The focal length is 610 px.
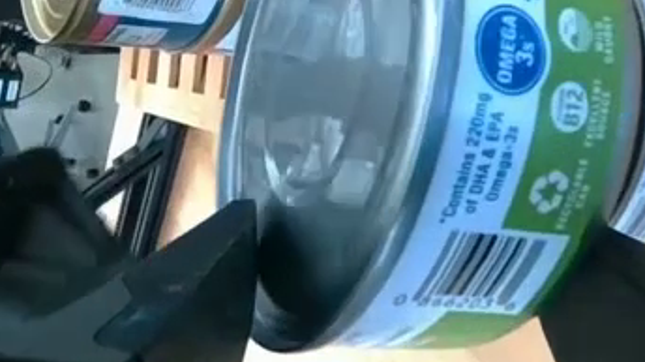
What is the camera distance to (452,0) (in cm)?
6.9

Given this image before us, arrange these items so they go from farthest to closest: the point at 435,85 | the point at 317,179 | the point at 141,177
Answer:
the point at 141,177, the point at 317,179, the point at 435,85

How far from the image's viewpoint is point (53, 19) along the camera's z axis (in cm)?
18.0

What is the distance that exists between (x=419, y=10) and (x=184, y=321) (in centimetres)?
4.4

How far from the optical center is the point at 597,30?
7.8cm

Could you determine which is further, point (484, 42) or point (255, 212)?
point (255, 212)

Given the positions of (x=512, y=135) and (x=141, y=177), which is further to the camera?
(x=141, y=177)

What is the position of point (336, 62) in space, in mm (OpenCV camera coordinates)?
(2, -18, 90)

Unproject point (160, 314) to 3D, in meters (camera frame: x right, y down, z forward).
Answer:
(-0.017, 0.014, 0.065)

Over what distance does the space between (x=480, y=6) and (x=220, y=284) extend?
1.75 inches

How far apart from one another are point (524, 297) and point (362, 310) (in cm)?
2.5

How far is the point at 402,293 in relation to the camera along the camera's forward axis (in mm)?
81

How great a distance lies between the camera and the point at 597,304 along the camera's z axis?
7.7 centimetres

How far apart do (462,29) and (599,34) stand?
0.074 ft

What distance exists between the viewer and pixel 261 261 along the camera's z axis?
0.257ft

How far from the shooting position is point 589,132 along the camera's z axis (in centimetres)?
7.7

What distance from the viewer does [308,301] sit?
0.289 ft

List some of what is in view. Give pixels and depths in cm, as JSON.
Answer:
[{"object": "labelled wall", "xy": [570, 246], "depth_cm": 8.2}]
